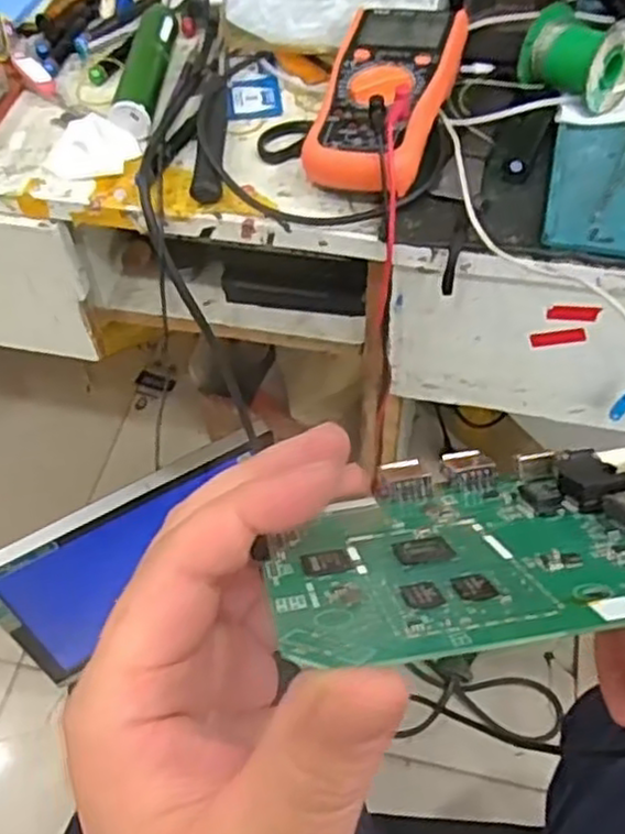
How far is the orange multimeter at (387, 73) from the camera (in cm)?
58.2
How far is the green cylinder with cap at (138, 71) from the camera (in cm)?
65.3
